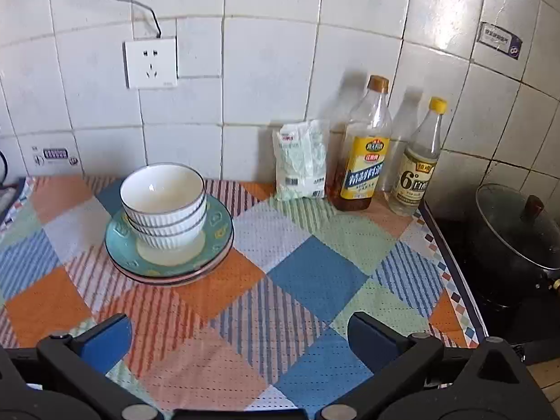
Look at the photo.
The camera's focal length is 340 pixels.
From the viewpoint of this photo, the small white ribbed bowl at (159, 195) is 0.479 m away.
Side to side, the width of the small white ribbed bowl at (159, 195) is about 0.116 m.
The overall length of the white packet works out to 0.136 m.
